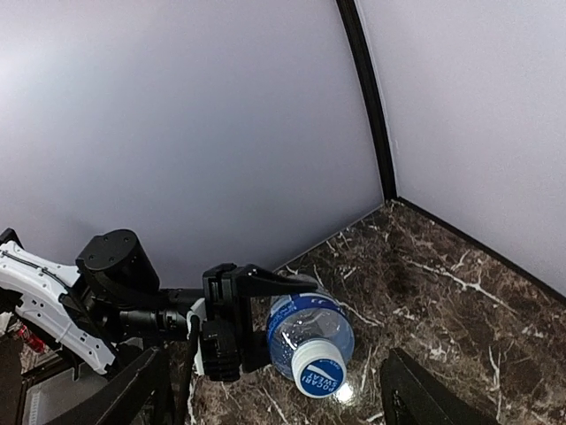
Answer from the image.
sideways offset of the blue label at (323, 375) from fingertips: Right: 1.0 inches.
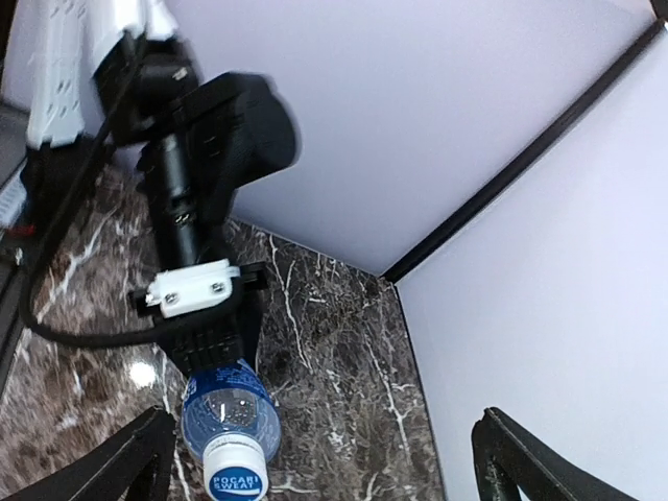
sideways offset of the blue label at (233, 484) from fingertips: Left: 1.6 inches.
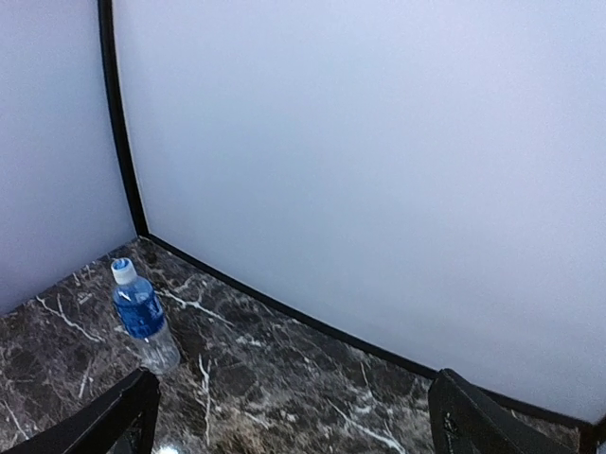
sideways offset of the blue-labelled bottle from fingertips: Left: 8.4 inches.
